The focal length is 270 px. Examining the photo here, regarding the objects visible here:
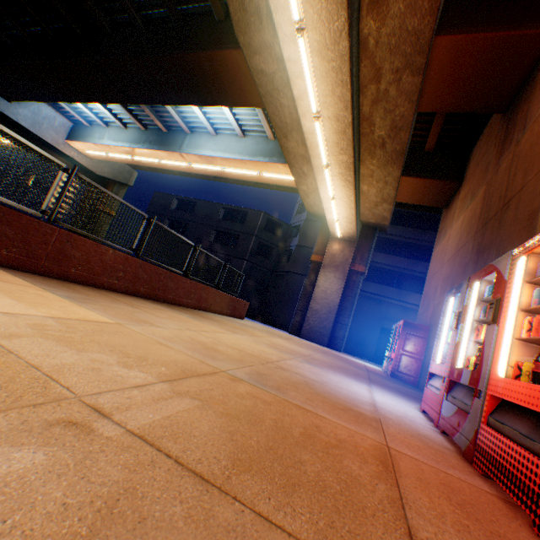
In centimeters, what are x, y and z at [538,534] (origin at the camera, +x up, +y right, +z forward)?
(-143, 146, 146)

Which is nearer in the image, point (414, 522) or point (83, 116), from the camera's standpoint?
point (414, 522)

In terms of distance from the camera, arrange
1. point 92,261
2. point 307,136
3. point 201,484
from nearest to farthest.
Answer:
1. point 201,484
2. point 92,261
3. point 307,136

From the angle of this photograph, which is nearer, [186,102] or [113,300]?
[113,300]

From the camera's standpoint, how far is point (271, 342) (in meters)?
7.16

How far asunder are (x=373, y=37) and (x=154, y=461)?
7752mm

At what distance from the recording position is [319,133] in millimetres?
7891

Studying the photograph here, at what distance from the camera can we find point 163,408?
1.46 metres

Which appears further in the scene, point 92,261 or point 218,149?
point 218,149

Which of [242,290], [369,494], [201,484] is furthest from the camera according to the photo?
[242,290]

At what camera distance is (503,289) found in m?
2.62

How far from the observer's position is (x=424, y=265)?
79.9 feet

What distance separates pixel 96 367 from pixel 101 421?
0.66 metres

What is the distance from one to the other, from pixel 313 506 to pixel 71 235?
6.10 meters

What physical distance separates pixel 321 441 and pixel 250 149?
46.5ft

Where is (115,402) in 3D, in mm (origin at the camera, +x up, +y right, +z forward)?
(-666, -776, 1354)

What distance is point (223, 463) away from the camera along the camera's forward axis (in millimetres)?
1155

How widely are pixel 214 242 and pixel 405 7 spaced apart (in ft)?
93.7

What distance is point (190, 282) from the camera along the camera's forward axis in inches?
356

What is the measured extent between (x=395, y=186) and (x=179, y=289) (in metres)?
8.78

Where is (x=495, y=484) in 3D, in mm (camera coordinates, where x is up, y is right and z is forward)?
(-1625, 1708, 2043)

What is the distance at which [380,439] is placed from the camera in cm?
219

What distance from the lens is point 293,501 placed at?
106cm
